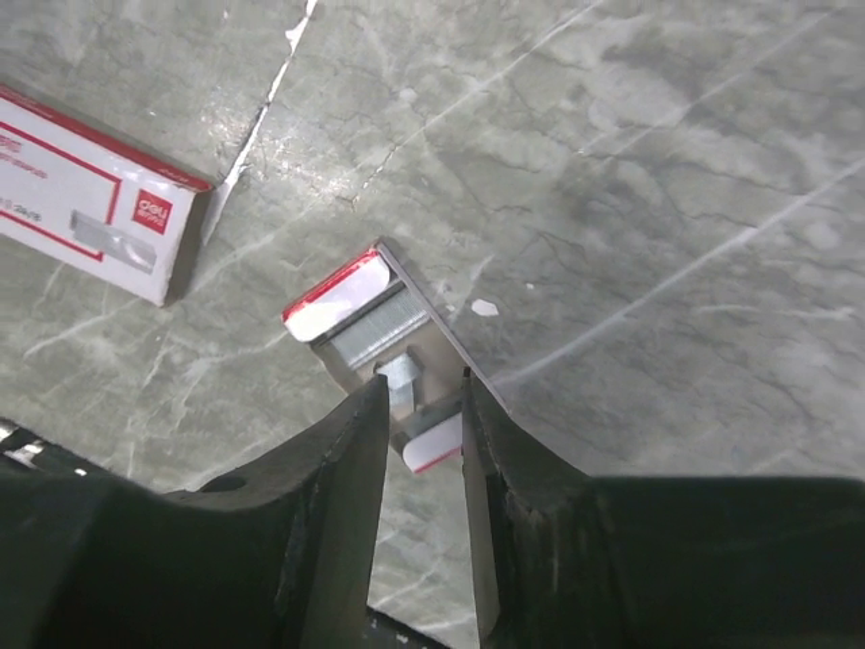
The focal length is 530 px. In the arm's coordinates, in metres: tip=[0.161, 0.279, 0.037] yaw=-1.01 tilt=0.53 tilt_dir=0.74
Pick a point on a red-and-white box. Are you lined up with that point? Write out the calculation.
Red-and-white box: pixel (88, 199)
Going straight down, the gripper lands at: (434, 354)
Offset right in the image ≈ -0.097 m
Offset up in the image ≈ 0.050 m
Image right, in the arm's axes = (cos(yaw), sin(yaw)) = (cos(-1.01), sin(-1.01)) = (0.532, -0.847)
Image up, in the arm's axes = (-sin(yaw), cos(yaw)) = (0.847, 0.532)
Move = offset right × image right + offset up × image up = -0.097 × (0.532, -0.847) + 0.050 × (0.847, 0.532) = (-0.009, 0.109) m
Goal = tip + move = (0.161, 0.279) + (-0.009, 0.109) = (0.152, 0.388) m
Length of the move = √((-0.009)² + 0.109²) = 0.109 m
Lined up (within 0.02 m)? 0.109 ≥ 0.02, so no
